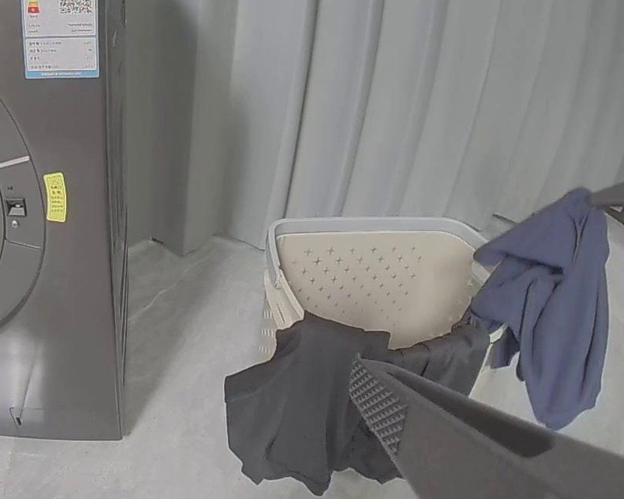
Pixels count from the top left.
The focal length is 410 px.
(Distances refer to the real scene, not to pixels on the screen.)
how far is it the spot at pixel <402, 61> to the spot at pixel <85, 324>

98.6 cm

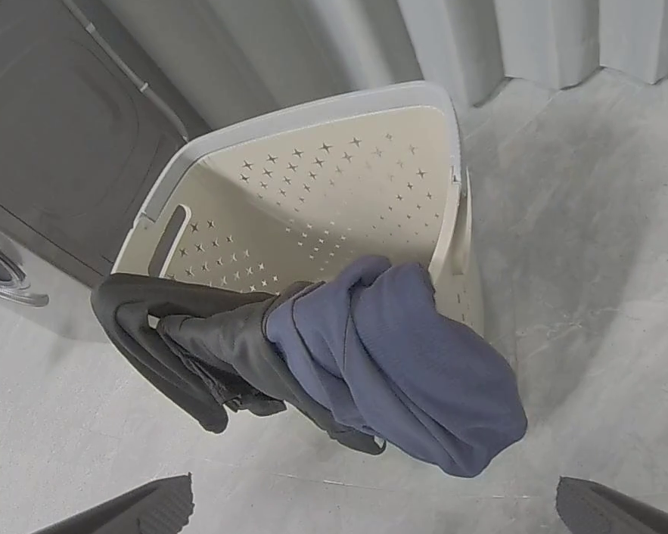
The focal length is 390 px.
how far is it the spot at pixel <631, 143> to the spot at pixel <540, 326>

41.9 cm

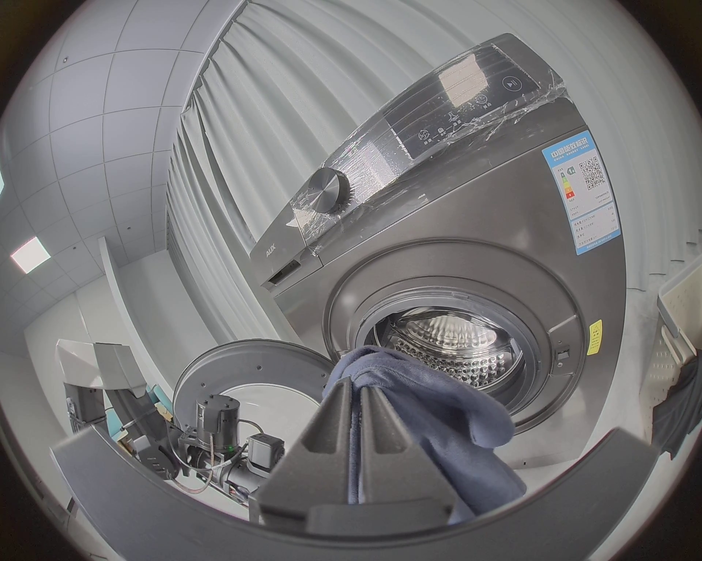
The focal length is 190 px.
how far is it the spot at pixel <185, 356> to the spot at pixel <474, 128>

421.3 cm

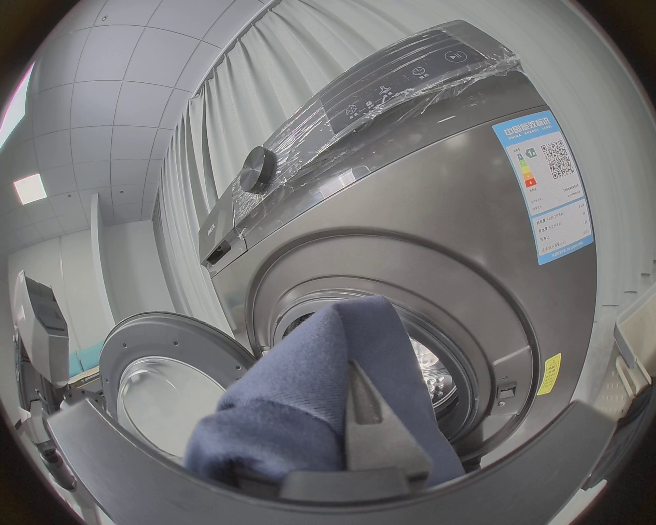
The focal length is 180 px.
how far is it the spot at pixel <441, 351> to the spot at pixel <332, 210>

17.3 cm

